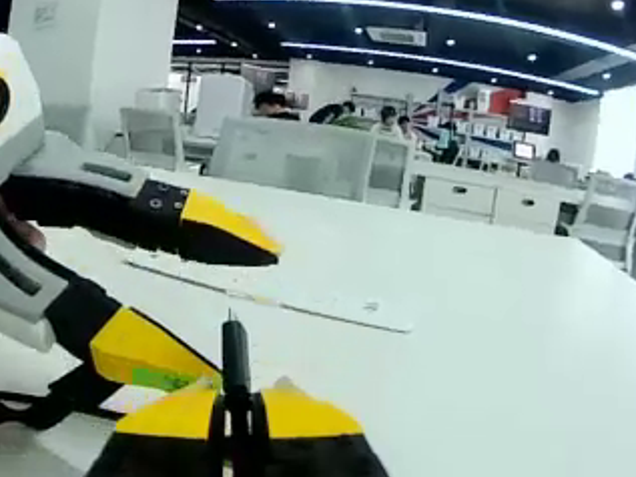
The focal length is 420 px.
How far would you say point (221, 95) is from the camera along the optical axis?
2.338 meters

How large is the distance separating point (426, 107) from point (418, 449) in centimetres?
555.6

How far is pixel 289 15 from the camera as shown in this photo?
15.991ft

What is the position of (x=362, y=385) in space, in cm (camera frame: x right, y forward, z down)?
(3.2, 27.4, 9.9)

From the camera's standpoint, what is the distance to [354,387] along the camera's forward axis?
27.0 cm

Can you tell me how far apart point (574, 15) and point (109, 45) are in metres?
4.987

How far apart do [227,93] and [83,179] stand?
2.359 m

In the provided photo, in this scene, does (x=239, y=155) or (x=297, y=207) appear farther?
(x=239, y=155)

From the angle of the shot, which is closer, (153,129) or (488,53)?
(153,129)

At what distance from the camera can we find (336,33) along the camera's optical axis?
5.050m

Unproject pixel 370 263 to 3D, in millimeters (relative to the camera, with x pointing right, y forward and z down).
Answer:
(66, 535, 32)

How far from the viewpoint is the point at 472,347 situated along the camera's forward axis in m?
0.343

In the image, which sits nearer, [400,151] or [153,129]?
[400,151]

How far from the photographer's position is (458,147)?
5.385 metres

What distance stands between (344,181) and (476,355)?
72.9 centimetres

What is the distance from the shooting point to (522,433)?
231 mm

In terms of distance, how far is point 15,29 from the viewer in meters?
2.349

